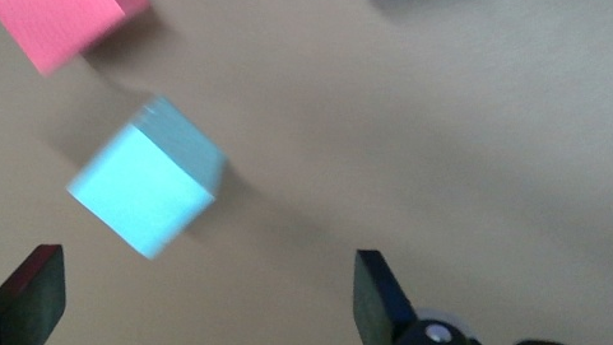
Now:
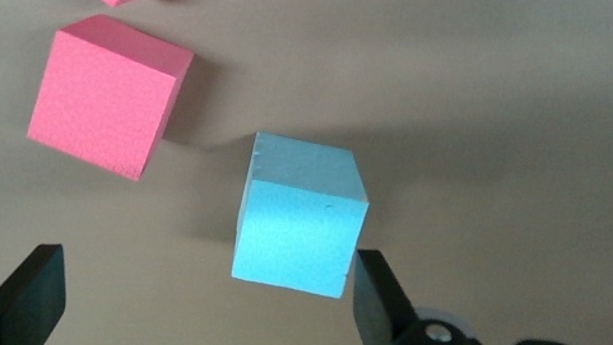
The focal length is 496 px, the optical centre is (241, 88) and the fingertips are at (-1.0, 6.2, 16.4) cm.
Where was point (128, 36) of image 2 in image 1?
out of view
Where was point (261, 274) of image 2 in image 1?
[95, 203]
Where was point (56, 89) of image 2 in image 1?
out of view
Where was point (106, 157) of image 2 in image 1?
[28, 41]
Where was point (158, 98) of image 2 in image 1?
[99, 18]
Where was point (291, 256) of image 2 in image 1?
[127, 202]
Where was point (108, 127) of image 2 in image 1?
[45, 18]
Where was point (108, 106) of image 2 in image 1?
[55, 1]
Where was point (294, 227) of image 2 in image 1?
[143, 181]
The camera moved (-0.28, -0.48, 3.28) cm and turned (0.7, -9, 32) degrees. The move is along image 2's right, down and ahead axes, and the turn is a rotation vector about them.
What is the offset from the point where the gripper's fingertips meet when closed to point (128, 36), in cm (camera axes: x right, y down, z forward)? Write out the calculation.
In image 1: out of view, so can't triangulate
Estimated depth ≈ 26.8 cm
Right of the camera = (x - centre x) × depth / focal length = (128 - 241) × 26.8 / 496 = -6.1 cm
Down from the camera = (y - centre y) × depth / focal length = (36 - 88) × 26.8 / 496 = -2.8 cm
From the fingertips = (right, down, depth) - fingertips = (-6.1, -2.8, 26.8) - (-1.0, 6.2, 16.4) = (-5.1, -9.0, 10.4) cm
Between the fingers? no
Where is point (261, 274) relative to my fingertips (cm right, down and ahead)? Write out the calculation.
In image 1: (95, 203)
Lens distortion: small
With the camera's turn undone = (95, 203) rotated by (-0.7, 9, -32) degrees = (254, 244)
Disparity in y = 244 - 274 = -30 px
Pixels from centre = 244 - 88 = 156 px
Depth = (focal length × move down - pixels from centre × move ahead) / disparity = (496 × (-0.48) - 156 × 3.28) / (-30) = (-238.08 - 511.68) / (-30) = -749.76 / (-30) = 25.0 cm
Right of the camera ≈ 1.1 cm
Down from the camera ≈ 9.5 cm
From the fingertips = (right, down, depth) - fingertips = (1.1, 9.5, 25.0) - (-1.0, 6.2, 16.4) = (2.1, 3.3, 8.6) cm
Between the fingers? no
